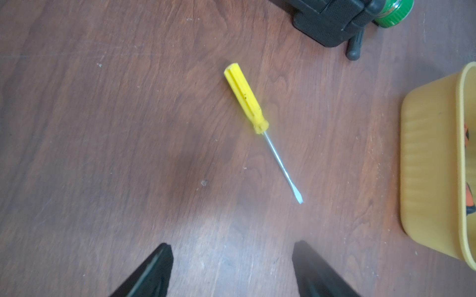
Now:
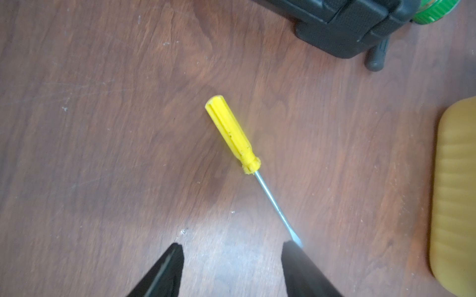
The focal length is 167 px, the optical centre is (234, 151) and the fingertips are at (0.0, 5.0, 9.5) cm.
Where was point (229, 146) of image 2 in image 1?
[243, 108]
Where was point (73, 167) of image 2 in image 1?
[105, 118]
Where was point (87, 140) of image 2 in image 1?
[118, 94]
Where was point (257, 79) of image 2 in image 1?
[263, 57]
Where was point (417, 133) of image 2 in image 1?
[387, 113]
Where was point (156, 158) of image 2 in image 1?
[180, 116]
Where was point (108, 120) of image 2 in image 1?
[138, 79]
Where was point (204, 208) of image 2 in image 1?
[221, 164]
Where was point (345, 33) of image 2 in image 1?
[332, 22]
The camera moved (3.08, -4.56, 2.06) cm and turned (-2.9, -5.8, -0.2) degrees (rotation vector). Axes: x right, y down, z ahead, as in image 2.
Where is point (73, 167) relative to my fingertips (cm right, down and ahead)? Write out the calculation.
In image 1: (105, 118)
Lens distortion: small
With the camera's turn undone = (105, 118) rotated by (2.9, 5.8, 0.2) degrees = (129, 111)
Shift in x = 129 - 73 = 56 px
Pixels from centre = 129 - 234 = -105 px
Depth = (focal length * move right - pixels from centre * move ahead) / shift = (167 * 3.08 - (-105) * 2.06) / 56 = (514.36 - (-216.3)) / 56 = 730.66 / 56 = 13.0 cm
Right of the camera ≈ -12.6 cm
Down from the camera ≈ 1.1 cm
From the fingertips = (right, down, depth) - fingertips = (-12.6, 1.1, 13.0) - (0.0, 5.0, 9.5) = (-12.6, -3.9, 3.5) cm
Between the fingers? no
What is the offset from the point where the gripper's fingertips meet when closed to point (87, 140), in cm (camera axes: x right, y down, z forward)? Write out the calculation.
In image 1: (118, 94)
Lens distortion: small
With the camera's turn undone = (118, 94) rotated by (2.9, 5.8, 0.2) degrees = (140, 88)
Shift in x = 140 - 87 = 53 px
Pixels from centre = 140 - 234 = -94 px
Depth = (focal length * move right - pixels from centre * move ahead) / shift = (167 * 3.08 - (-94) * 2.06) / 53 = (514.36 - (-193.64)) / 53 = 708 / 53 = 13.4 cm
Right of the camera = (x - centre x) * depth / focal length = (87 - 234) * 13.4 / 167 = -11.8 cm
Down from the camera = (y - centre y) * depth / focal length = (140 - 151) * 13.4 / 167 = -0.9 cm
From the fingertips = (right, down, depth) - fingertips = (-11.8, -0.9, 13.4) - (0.0, 5.0, 9.5) = (-11.8, -5.9, 3.9) cm
Between the fingers? no
